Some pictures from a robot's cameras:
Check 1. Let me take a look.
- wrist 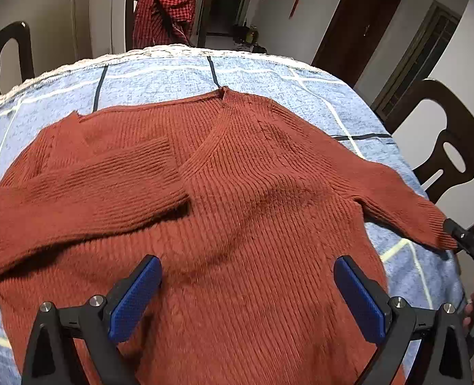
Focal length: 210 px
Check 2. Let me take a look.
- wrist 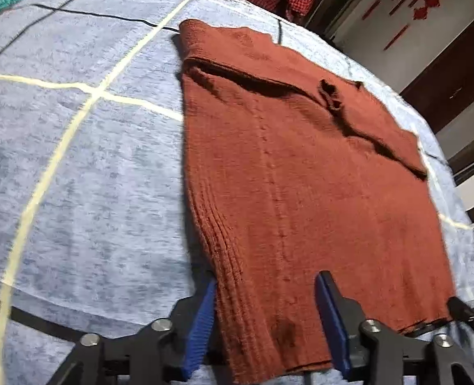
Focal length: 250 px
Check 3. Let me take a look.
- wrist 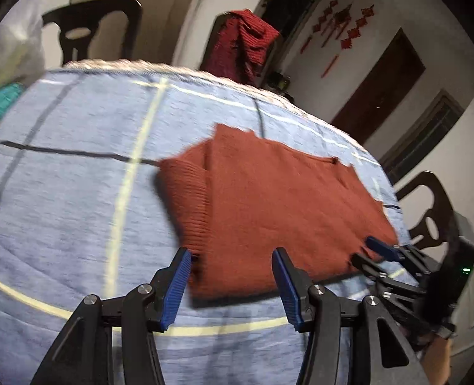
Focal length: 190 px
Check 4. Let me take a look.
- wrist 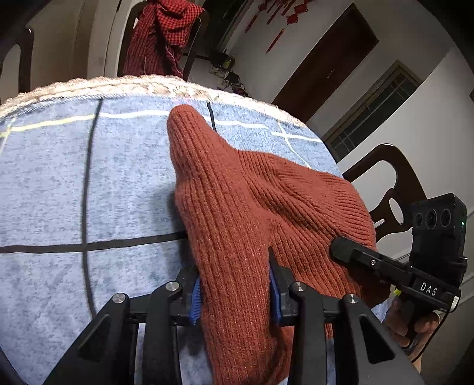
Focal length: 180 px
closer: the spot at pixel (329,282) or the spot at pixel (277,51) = spot at pixel (329,282)
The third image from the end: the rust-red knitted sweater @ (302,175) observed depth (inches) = 7.4
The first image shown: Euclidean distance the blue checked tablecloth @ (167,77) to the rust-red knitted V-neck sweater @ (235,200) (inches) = 7.9
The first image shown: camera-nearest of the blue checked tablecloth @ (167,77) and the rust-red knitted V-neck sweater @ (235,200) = rust-red knitted V-neck sweater
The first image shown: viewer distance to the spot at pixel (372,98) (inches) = 84.6
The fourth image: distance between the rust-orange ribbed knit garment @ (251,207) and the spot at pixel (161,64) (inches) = 36.7
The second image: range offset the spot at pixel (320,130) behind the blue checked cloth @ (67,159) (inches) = 4.4
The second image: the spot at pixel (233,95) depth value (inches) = 8.0
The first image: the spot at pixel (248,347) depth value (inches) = 4.1
